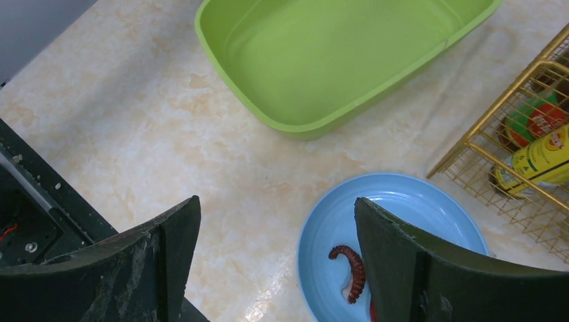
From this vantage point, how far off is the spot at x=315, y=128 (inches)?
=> 12.4 in
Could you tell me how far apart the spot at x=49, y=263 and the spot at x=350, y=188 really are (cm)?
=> 31.1 cm
